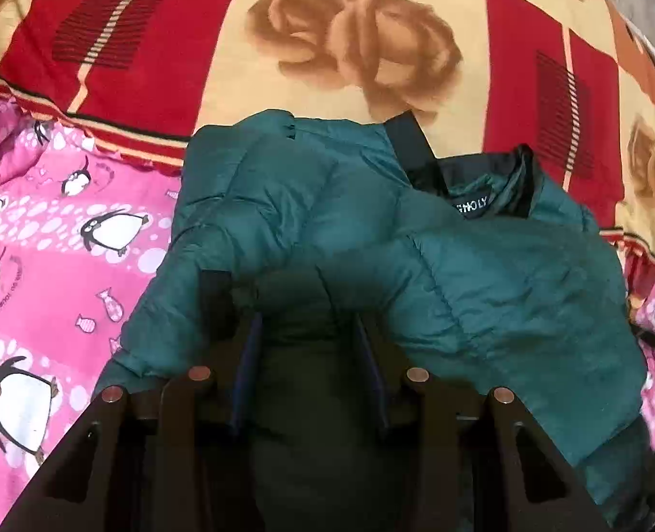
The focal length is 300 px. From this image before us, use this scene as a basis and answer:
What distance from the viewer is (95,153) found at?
20.8 centimetres

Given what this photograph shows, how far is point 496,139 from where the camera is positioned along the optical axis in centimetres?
23.8

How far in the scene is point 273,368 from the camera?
10.5 centimetres

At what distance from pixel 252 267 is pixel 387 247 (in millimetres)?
59

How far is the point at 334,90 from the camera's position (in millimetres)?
222

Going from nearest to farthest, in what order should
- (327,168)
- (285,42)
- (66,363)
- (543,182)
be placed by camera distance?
(66,363), (327,168), (285,42), (543,182)

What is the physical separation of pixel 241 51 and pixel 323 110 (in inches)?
3.81

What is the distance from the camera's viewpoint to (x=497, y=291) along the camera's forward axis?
0.12m

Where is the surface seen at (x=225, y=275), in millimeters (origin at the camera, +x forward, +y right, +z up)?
(115, -41, -4)

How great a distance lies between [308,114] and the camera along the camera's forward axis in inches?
8.96

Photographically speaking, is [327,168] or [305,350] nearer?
[305,350]

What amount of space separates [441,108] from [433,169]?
6.6 cm

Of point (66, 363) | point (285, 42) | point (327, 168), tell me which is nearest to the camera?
point (66, 363)

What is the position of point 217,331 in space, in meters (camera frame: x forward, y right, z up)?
(0.104, -0.041, -0.025)

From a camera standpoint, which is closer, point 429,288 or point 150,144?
point 429,288

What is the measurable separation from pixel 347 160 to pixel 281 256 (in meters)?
0.10

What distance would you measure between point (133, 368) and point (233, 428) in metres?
0.05

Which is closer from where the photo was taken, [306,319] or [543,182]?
[306,319]

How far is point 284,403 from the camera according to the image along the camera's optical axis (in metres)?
0.09

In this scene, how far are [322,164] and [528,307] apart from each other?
14.0 cm

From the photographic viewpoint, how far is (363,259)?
0.12 meters

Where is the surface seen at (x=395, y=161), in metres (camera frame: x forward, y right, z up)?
(0.219, 0.055, 0.081)

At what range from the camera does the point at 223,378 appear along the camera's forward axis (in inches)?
2.96
